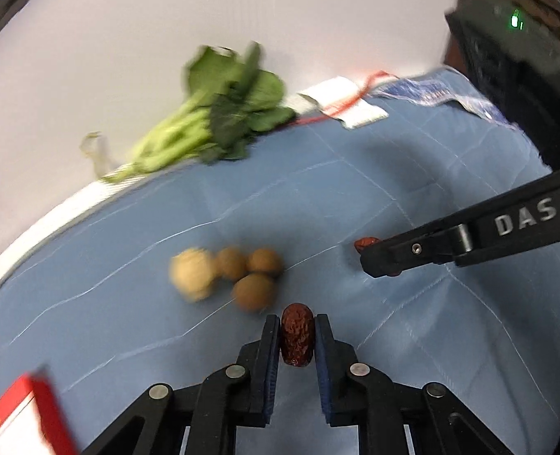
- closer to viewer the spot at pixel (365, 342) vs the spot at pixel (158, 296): spot at pixel (365, 342)
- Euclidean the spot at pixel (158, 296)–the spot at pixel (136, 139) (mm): 187
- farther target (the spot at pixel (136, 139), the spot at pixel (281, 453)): spot at pixel (136, 139)
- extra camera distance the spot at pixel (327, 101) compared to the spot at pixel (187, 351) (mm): 137
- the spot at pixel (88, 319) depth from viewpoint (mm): 143
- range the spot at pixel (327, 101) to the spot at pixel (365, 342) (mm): 261
